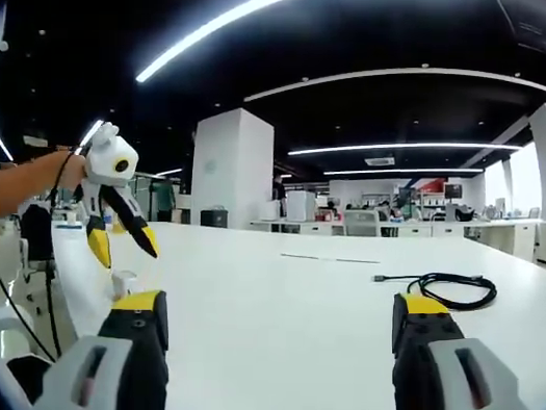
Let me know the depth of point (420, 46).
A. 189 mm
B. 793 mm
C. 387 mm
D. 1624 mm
D. 1624 mm

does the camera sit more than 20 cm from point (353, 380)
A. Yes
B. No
B. No

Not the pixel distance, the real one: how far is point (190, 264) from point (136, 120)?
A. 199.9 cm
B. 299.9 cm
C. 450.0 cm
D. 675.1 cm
C. 450.0 cm

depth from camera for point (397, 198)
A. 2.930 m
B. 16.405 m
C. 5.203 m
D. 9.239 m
C. 5.203 m

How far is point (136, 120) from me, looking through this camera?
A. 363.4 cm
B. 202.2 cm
A. 363.4 cm

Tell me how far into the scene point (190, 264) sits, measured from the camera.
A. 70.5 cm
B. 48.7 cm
B. 48.7 cm

